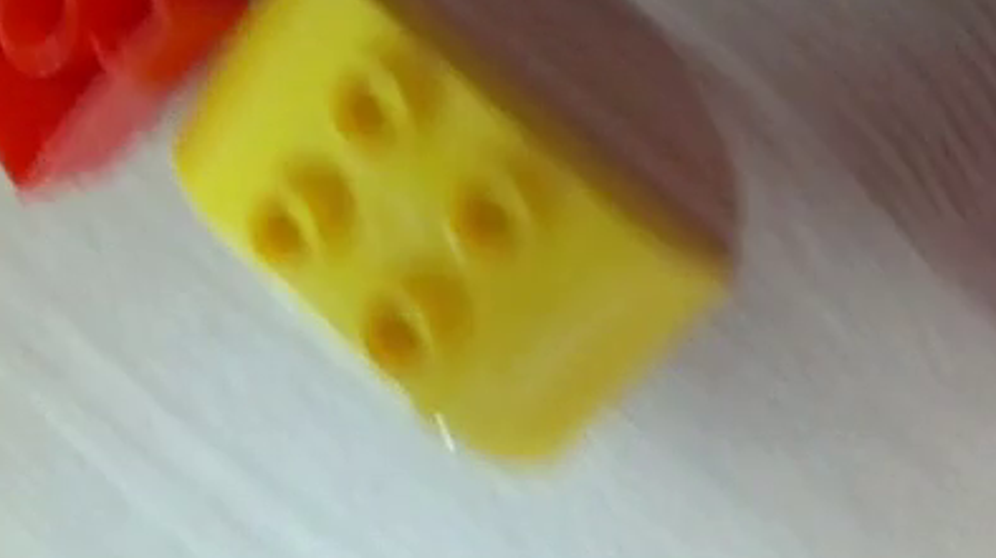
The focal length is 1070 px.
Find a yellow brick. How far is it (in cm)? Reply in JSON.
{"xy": [357, 157], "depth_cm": 10.7}
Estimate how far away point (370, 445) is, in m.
0.136
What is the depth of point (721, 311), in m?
0.124
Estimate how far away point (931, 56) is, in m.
0.115
